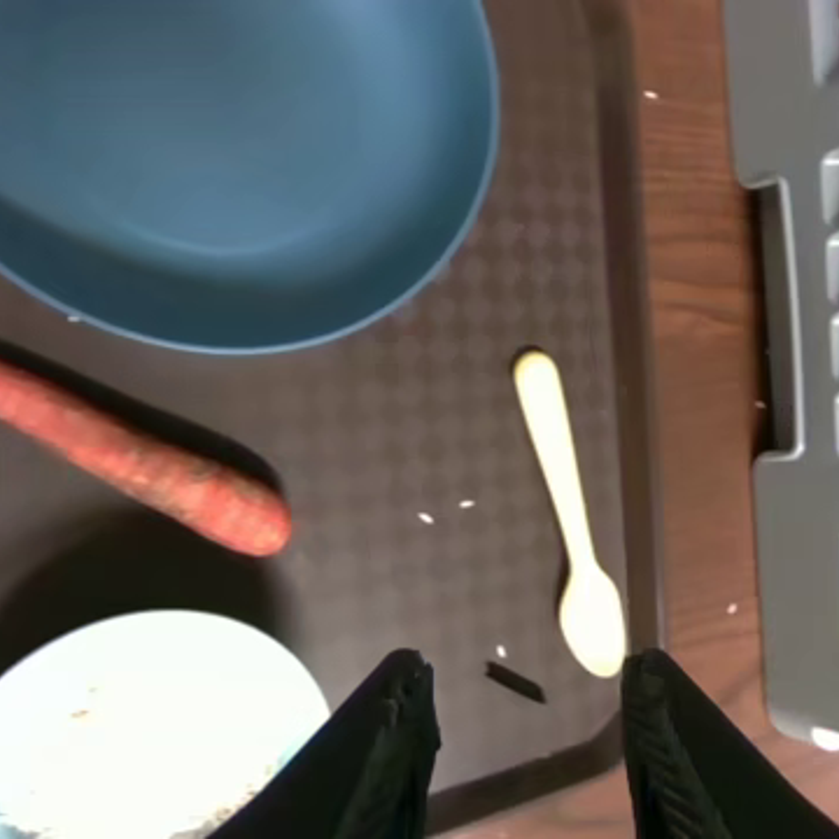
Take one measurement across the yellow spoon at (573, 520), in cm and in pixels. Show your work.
True span ≈ 16.1 cm
Edge pixels: (542, 353), (602, 676)
Span in the image = √((602 - 542)² + (676 - 353)²) = 329 px
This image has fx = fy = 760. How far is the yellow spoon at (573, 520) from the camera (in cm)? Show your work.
Distance from the camera = focal length × true span / span in the image = 760 × 16.1 / 329 = 37.2 cm
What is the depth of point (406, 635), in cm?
33.1
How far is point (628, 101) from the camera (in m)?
0.39
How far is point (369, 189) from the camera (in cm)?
31.4
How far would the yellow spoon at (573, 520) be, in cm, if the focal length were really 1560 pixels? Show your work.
Distance from the camera = focal length × true span / span in the image = 1560 × 16.1 / 329 = 76.3 cm
